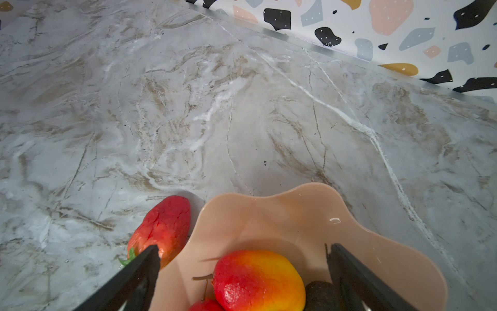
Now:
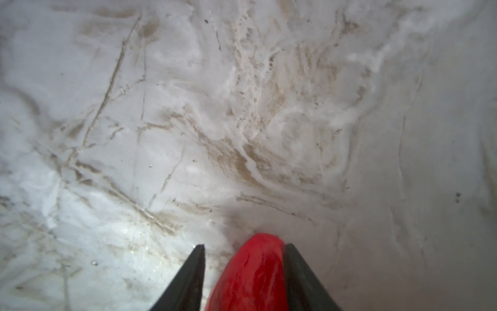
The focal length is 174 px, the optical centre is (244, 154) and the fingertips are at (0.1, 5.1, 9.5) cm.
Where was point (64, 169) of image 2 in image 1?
[53, 213]
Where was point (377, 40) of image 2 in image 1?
[206, 108]
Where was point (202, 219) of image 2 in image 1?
[127, 217]
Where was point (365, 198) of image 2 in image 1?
[215, 178]
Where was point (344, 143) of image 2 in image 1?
[199, 155]
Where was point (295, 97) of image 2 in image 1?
[171, 143]
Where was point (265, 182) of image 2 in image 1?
[160, 187]
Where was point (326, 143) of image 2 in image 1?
[189, 158]
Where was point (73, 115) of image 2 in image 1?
[59, 185]
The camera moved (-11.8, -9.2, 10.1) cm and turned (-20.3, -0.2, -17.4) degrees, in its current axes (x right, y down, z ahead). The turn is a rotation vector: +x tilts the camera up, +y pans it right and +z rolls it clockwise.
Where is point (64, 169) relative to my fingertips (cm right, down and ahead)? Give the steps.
Same point in image 1: (53, 213)
Lens distortion: small, but non-square pixels can throw off triangulation
Estimated depth ≈ 11.4 cm
Right of the camera = (x − centre x) × depth ÷ focal length = (64 − 244) × 11.4 ÷ 174 = -11.8 cm
Down from the camera = (y − centre y) × depth ÷ focal length = (169 − 154) × 11.4 ÷ 174 = 1.0 cm
Offset = (right, down, depth) − fingertips = (-11.8, 1.0, 11.4) − (0.1, 5.1, 9.5) = (-11.9, -4.1, 1.9) cm
Would closing now pinch that exact spot? no
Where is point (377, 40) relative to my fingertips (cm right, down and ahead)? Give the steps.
Same point in image 1: (206, 108)
Lens distortion: small
Without the rotation = (206, 108) rotated by (20.3, 0.2, 17.4) degrees = (228, 21)
Disparity in x = 228 − 377 = -149 px
Pixels from centre = 228 − 244 = -16 px
Depth = (focal length × move right − pixels from centre × move ahead) ÷ disparity = (174 × (-11.8) − (-16) × 10.1) ÷ (-149) = (-2053.2 − (-161.6)) ÷ (-149) = -1891.6 ÷ (-149) = 12.7 cm
Right of the camera ≈ 9.7 cm
Down from the camera ≈ -7.8 cm
Offset = (right, down, depth) − fingertips = (9.7, -7.8, 12.7) − (0.1, 5.1, 9.5) = (9.6, -12.9, 3.2) cm
Would closing now pinch that exact spot? no
